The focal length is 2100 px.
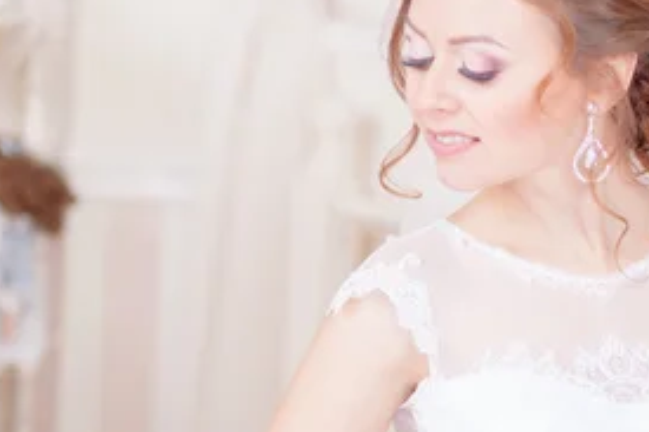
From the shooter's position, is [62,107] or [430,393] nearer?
[430,393]

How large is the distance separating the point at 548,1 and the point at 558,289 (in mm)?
258

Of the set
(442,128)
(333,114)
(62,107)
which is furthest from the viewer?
(62,107)

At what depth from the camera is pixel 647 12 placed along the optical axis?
1.78 metres

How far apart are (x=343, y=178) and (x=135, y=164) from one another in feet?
2.04

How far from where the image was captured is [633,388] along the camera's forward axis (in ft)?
5.87

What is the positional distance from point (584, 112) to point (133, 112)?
7.20 feet

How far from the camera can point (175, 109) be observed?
392 cm

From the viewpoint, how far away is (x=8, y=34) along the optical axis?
3959 mm

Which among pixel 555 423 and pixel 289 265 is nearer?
pixel 555 423

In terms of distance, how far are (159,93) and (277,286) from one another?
46 cm

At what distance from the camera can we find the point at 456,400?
175 cm

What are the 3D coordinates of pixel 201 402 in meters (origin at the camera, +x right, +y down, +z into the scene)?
(-0.23, 0.34, 3.87)

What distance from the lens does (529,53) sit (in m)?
1.73

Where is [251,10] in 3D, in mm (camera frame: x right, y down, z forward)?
(-128, -361, 3737)

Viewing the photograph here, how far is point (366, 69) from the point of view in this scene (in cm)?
334

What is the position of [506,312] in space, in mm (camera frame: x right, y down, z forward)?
(156, 83, 1797)

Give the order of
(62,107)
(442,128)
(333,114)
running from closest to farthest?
(442,128) → (333,114) → (62,107)

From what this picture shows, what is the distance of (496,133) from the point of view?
1723 mm

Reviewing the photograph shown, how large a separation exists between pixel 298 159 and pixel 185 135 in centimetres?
32

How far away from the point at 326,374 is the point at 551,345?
0.21 m

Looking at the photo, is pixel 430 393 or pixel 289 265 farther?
pixel 289 265

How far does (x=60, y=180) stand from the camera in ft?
11.9
